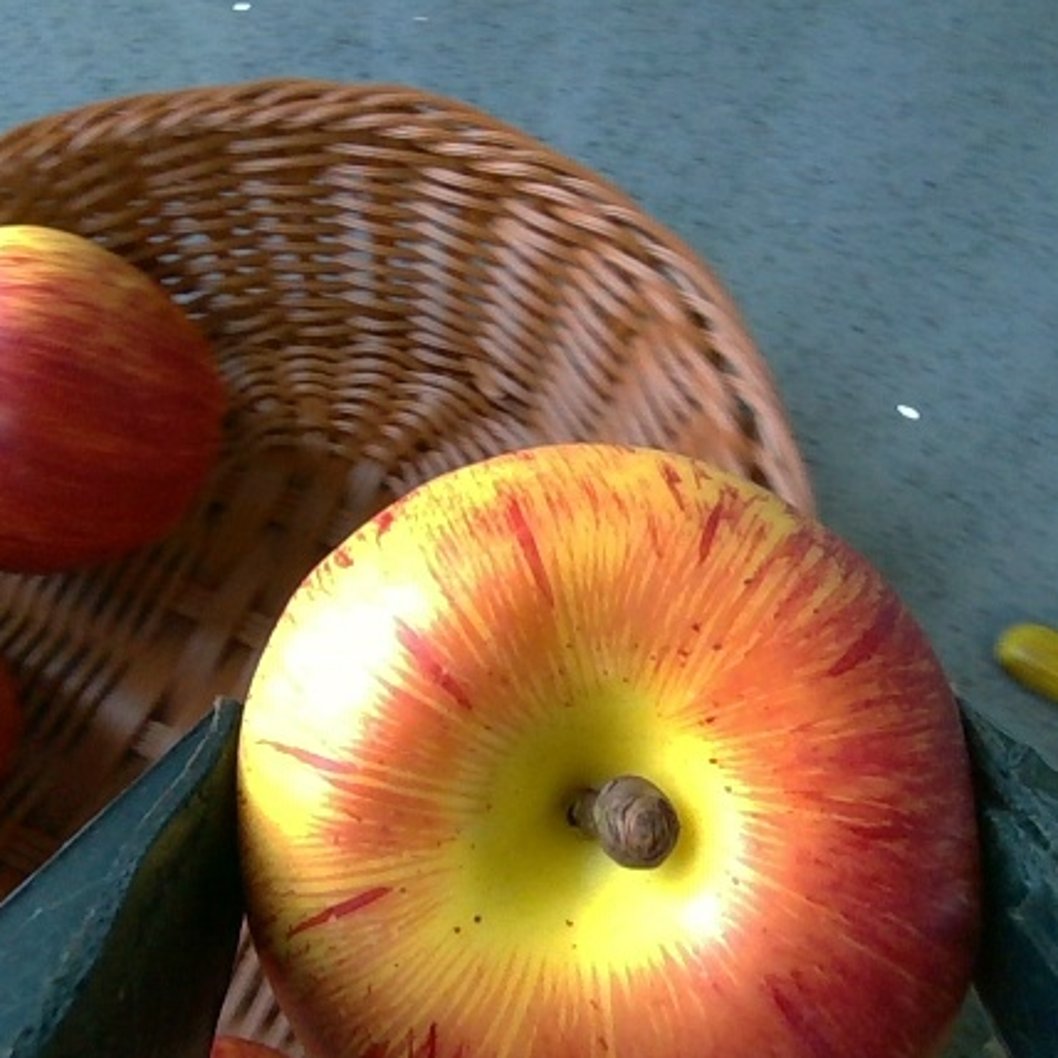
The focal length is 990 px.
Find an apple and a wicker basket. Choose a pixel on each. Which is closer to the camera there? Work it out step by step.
Apple: pixel (609, 802), depth ≈ 7.9 cm
Wicker basket: pixel (423, 295), depth ≈ 26.8 cm
Compare the depths: 7.9 < 26.8
Closer to the camera: apple
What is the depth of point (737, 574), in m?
0.081
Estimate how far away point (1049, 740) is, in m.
0.254
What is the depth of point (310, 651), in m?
0.085
